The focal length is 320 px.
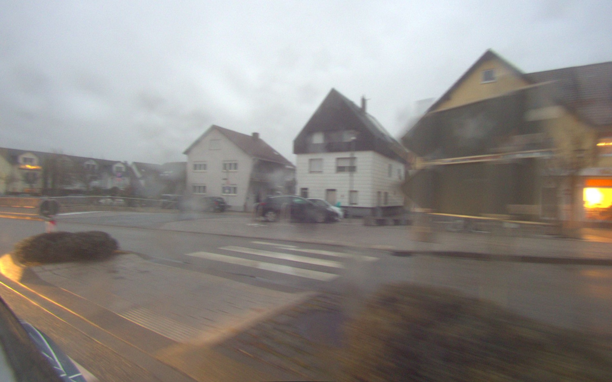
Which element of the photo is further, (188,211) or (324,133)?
(188,211)

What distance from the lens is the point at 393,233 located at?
1147cm

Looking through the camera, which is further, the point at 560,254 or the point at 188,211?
the point at 188,211

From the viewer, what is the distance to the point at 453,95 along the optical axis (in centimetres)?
275

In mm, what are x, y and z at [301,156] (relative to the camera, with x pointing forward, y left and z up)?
(34232, 31, 3514)

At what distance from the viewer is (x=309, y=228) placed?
43.5 feet

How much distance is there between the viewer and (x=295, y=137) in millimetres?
34216

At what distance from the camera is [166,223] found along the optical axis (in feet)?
48.8

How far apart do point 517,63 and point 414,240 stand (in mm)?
7939

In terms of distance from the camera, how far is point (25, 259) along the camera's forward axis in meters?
6.44

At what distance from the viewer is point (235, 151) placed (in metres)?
37.5

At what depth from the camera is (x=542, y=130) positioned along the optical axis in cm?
215

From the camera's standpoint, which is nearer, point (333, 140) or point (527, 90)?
point (527, 90)

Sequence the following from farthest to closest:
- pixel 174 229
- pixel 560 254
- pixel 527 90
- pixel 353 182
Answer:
1. pixel 353 182
2. pixel 174 229
3. pixel 560 254
4. pixel 527 90

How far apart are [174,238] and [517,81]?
991 centimetres

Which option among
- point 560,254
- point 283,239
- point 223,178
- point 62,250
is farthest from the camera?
point 223,178

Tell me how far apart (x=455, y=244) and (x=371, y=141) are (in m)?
22.4

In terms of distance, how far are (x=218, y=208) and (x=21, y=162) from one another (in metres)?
49.5

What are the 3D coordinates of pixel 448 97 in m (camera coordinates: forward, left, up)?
(2.79, -1.29, 0.79)

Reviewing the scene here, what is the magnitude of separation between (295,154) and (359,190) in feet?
27.1

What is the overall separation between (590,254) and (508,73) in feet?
25.3

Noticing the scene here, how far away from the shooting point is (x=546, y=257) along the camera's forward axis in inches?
291

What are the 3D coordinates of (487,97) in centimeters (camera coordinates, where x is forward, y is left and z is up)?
(251, -147, 71)
